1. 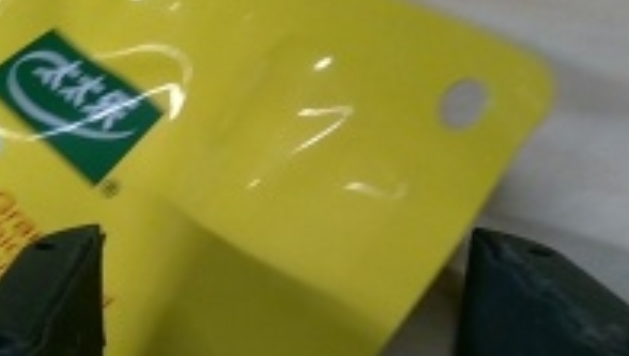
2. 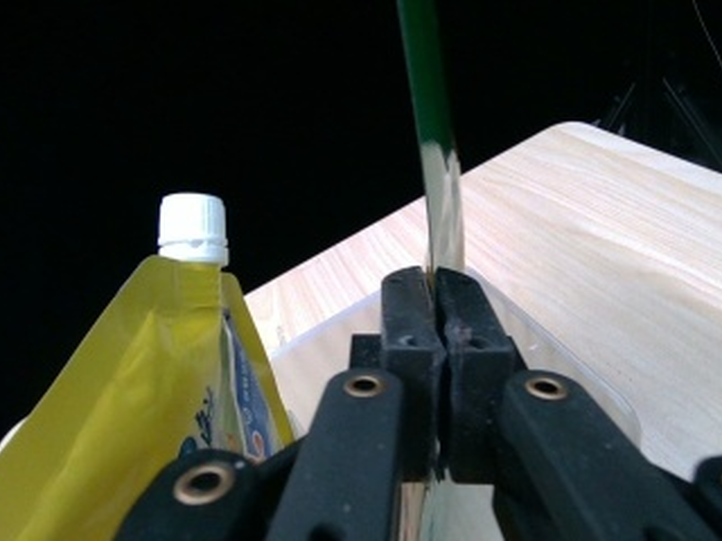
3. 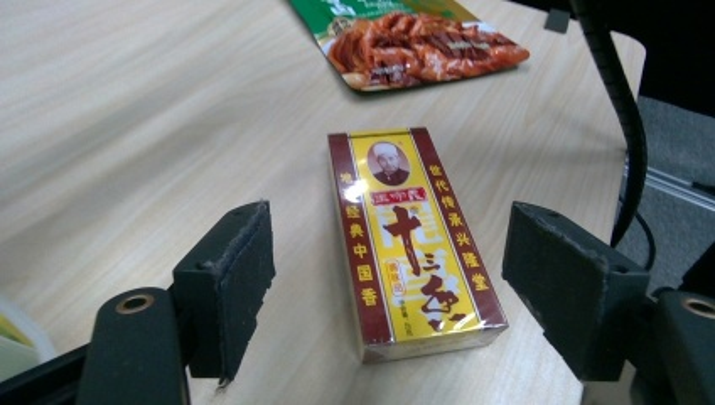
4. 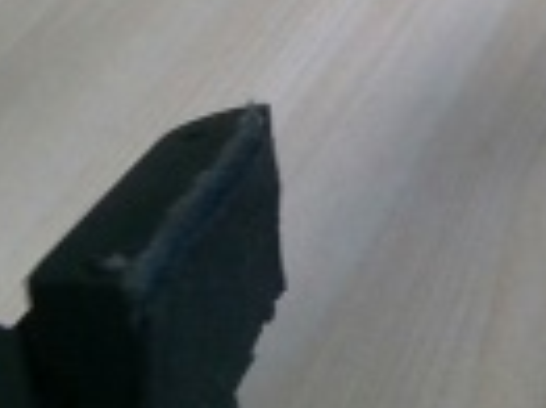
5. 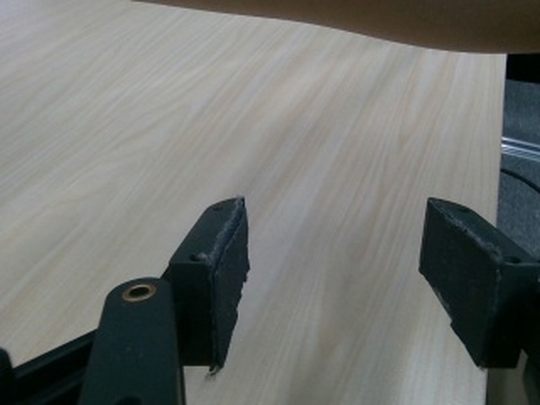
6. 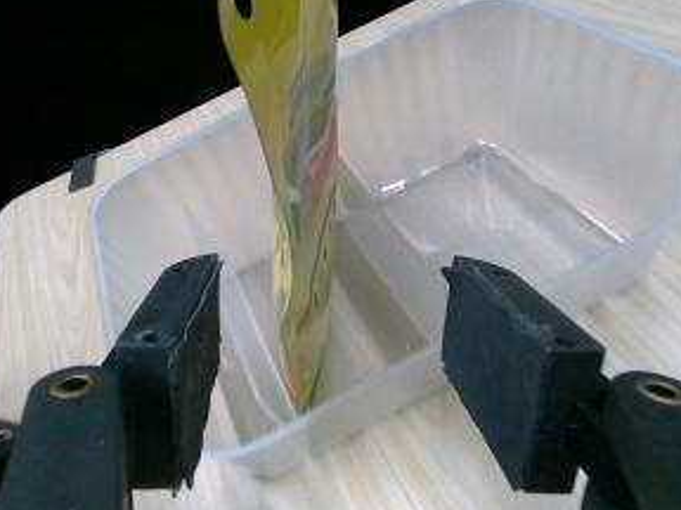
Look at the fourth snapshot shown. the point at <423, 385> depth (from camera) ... 0.155 metres.
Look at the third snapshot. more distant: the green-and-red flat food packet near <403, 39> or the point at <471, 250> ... The green-and-red flat food packet near <403, 39>.
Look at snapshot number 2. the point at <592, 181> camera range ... 0.405 metres.
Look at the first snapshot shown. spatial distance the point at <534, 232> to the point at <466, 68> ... 0.028 metres.
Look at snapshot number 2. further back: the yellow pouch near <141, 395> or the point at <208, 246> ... The point at <208, 246>.
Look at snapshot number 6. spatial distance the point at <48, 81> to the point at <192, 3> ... 0.266 metres.
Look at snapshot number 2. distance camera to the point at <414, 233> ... 0.435 metres.
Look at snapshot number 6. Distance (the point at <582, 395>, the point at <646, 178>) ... 0.209 metres.
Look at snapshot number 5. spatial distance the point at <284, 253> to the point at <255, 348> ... 0.052 metres.
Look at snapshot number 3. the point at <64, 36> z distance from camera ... 0.297 metres.
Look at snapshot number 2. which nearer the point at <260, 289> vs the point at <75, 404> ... The point at <75, 404>.
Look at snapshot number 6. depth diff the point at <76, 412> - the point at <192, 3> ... -0.742 metres.
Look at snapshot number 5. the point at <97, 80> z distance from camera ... 0.334 metres.
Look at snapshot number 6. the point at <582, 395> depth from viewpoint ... 0.075 metres.
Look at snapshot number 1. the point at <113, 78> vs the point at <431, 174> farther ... The point at <113, 78>.
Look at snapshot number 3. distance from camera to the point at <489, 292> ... 0.150 metres.
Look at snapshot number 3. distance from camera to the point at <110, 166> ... 0.214 metres.
